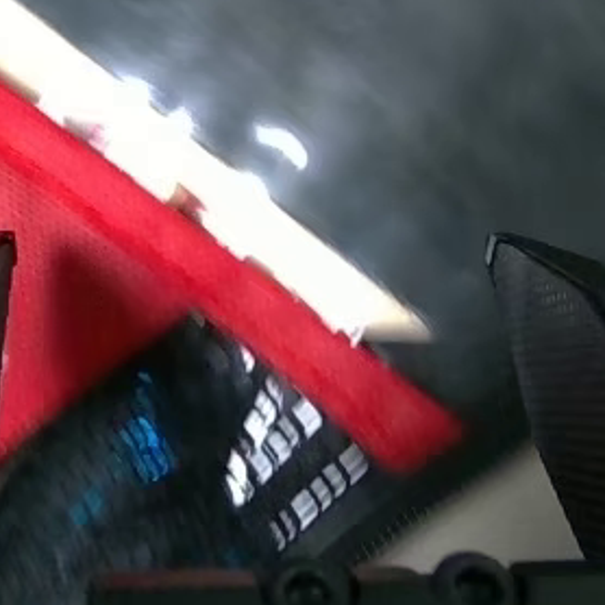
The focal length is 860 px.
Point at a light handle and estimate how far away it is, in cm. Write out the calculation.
Location: (101, 94)
Opposite edges: (154, 192), (195, 138)
Size in pixels = sqrt((195 - 154)**2 + (192 - 138)**2) = 68 px
Real size ~ 1.2 cm
Depth = focal length * real size / size in pixels = 860 * 1.2 / 68 = 15.2 cm
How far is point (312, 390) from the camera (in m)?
0.153
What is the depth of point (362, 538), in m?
0.153
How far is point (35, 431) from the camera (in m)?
0.159
